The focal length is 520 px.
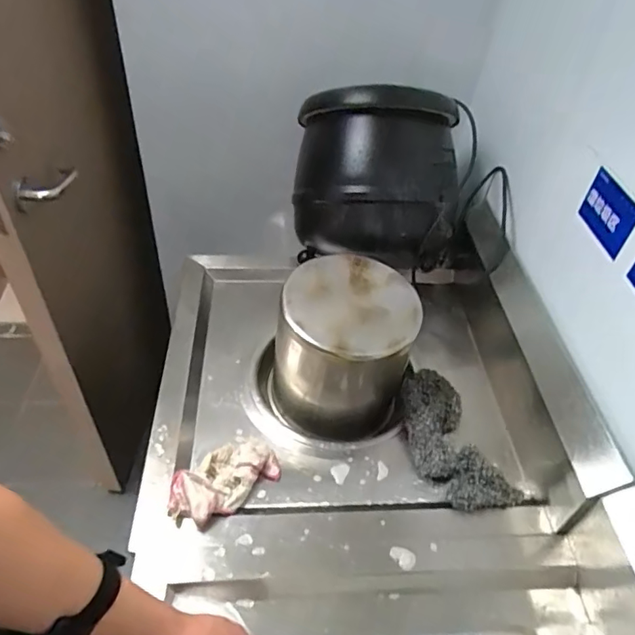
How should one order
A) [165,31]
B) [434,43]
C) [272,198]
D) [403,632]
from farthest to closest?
[272,198], [165,31], [434,43], [403,632]

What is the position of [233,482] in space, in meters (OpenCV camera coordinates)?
(-0.114, 0.225, 0.705)

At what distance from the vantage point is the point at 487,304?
3.370ft

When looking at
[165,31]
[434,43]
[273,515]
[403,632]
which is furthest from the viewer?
[165,31]

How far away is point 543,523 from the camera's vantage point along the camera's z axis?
2.287 ft

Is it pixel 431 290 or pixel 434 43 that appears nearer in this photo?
pixel 434 43

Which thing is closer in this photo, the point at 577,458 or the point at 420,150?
the point at 577,458

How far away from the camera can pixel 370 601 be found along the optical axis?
24.78 inches

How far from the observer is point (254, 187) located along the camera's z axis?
4.320ft

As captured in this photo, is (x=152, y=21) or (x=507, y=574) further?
(x=152, y=21)

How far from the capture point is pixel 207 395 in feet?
2.75

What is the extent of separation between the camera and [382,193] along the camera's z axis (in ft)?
2.87

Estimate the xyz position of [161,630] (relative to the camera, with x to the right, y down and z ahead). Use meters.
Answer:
(-0.143, 0.286, 0.473)

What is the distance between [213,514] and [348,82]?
0.77 meters

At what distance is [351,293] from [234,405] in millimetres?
259

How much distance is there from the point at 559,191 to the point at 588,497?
632 mm

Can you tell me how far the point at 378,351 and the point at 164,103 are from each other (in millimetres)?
890

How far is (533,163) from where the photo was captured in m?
0.98

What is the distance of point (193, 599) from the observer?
61.2 centimetres

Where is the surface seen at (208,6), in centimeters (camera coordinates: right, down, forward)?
(-20.4, -58.6, 97.5)

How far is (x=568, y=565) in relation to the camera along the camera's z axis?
66.3 cm

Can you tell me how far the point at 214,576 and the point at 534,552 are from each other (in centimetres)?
40.8

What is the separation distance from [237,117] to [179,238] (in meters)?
0.51
